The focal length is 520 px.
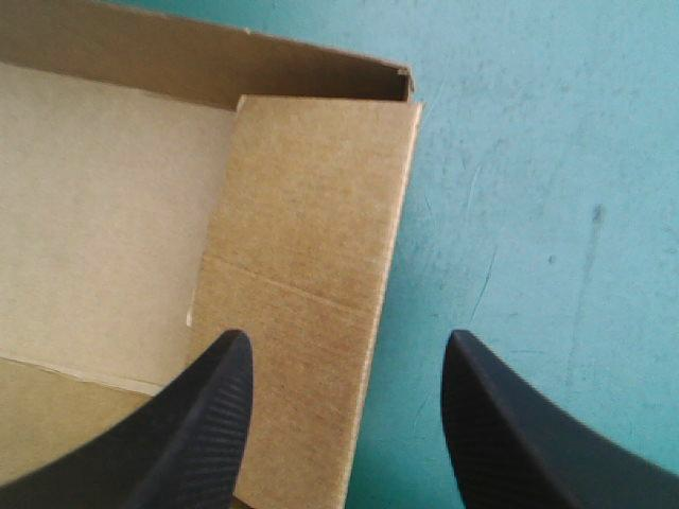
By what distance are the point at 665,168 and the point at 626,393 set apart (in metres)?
0.13

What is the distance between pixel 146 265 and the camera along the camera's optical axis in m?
0.32

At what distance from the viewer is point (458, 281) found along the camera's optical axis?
30.5cm

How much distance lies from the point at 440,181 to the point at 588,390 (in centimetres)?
14.4

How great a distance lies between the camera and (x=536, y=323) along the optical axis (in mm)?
302

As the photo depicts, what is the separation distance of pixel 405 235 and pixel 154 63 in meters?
0.17

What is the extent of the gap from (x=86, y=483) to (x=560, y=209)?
292 mm

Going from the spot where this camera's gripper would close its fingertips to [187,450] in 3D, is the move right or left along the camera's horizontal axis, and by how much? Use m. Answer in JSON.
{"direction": "left", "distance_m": 0.023}

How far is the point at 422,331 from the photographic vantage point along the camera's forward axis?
0.30 metres

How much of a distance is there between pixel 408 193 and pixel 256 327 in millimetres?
129

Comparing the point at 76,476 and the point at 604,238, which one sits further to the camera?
the point at 604,238

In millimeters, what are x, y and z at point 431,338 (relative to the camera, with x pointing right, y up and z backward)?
(54, -63, -304)

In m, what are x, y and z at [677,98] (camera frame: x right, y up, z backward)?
(0.196, 0.076, -0.306)

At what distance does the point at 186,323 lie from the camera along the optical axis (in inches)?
12.27

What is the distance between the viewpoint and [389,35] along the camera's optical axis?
0.32 metres

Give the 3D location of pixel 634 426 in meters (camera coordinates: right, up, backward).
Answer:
(0.166, -0.110, -0.295)

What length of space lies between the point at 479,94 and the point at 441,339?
0.479ft

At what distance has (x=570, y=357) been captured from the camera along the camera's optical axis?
300 millimetres

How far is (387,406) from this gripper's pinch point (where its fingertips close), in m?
0.20

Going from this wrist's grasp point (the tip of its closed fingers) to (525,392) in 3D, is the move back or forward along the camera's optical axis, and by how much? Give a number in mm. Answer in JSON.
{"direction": "back", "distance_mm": 32}

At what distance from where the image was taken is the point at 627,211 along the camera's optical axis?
303 mm

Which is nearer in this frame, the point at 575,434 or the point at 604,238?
the point at 575,434

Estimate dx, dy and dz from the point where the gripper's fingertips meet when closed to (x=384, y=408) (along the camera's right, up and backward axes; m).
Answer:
(0.025, -0.071, -0.181)

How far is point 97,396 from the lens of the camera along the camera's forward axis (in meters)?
0.30

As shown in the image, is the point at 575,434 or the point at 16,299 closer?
the point at 575,434
